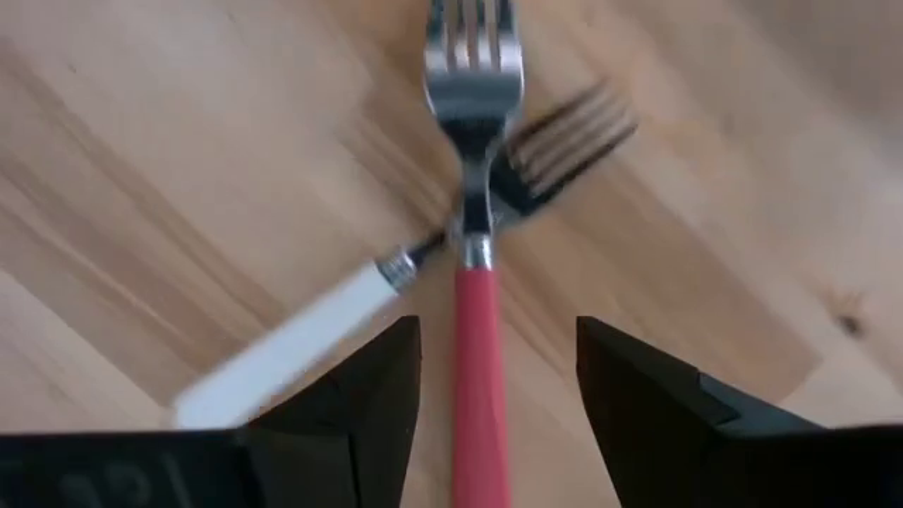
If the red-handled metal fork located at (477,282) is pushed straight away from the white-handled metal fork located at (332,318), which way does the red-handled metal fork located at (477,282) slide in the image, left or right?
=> Right.
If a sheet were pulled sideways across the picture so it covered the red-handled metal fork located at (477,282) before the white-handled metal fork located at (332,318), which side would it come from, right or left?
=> Right.
